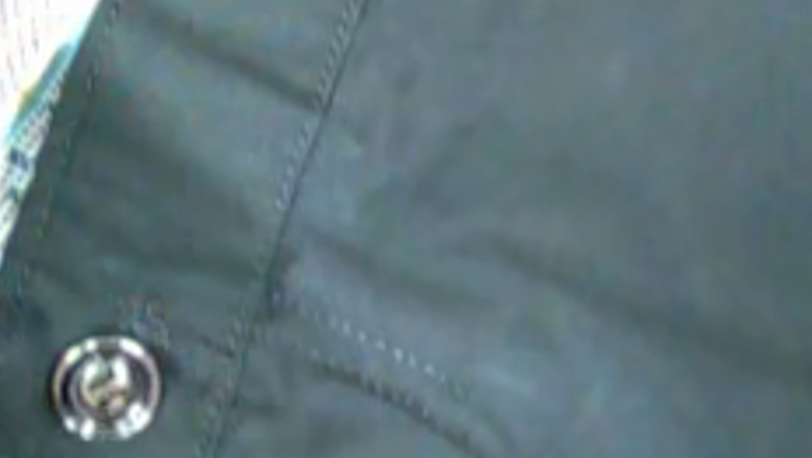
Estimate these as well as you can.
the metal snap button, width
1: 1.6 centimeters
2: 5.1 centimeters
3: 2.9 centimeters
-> 1
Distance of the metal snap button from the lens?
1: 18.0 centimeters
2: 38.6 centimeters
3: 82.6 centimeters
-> 1
